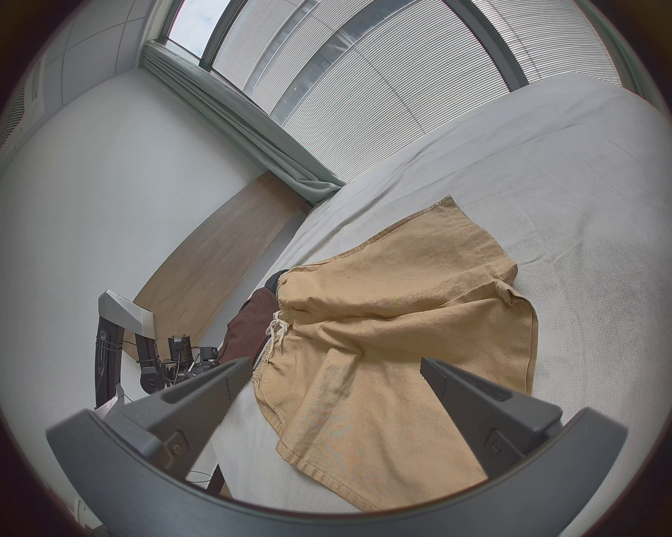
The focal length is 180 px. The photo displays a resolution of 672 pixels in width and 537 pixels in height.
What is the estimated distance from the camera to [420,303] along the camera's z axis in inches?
7.10

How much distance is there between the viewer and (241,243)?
3.334ft

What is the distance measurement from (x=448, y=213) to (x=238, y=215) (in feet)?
3.745

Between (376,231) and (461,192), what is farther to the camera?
(376,231)

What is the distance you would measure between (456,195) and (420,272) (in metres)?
0.193

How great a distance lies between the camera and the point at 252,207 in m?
1.116

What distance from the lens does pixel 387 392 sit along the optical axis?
0.170 meters

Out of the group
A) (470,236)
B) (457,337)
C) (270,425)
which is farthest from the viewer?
(270,425)

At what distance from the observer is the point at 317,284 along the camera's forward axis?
40.4 cm

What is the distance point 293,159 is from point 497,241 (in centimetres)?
129.0

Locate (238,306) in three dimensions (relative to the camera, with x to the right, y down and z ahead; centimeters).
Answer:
(-52.9, 20.2, 92.1)

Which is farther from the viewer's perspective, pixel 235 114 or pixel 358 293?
pixel 235 114

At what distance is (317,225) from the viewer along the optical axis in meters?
0.903

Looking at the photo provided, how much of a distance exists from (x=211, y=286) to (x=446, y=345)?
1031 millimetres

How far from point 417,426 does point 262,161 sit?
1462 millimetres

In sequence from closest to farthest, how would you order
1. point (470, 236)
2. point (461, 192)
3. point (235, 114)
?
point (470, 236) < point (461, 192) < point (235, 114)

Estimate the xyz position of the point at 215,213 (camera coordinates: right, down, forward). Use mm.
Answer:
(-721, -339, 957)

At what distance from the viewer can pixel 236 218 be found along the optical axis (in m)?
1.030

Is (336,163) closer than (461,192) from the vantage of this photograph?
No

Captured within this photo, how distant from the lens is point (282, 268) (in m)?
0.805

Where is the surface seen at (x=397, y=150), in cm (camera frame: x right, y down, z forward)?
(38.6, -72.9, 95.6)

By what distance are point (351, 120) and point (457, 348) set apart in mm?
1245

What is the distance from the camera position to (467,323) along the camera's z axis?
0.440 ft
